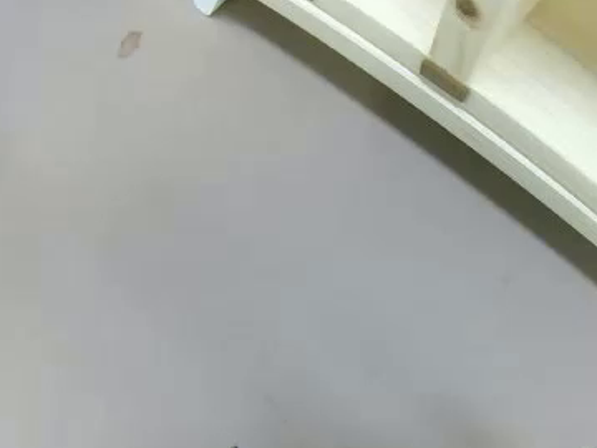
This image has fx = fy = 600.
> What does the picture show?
It shows a mostly bare grey surface with part of a pale wooden structure at the upper right.
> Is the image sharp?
No, it's somewhat soft and blurry.
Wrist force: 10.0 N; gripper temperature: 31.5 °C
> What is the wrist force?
The wrist force is 10.0 N.
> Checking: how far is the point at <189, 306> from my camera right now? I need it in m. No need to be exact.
0.26
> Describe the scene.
A plain, smooth grey surface fills most of the view, with a small brownish mark near the upper left. In the upper right is part of a pale wooden structure with a long, light-coloured edge running diagonally. It casts a soft shadow on the surface beside it.
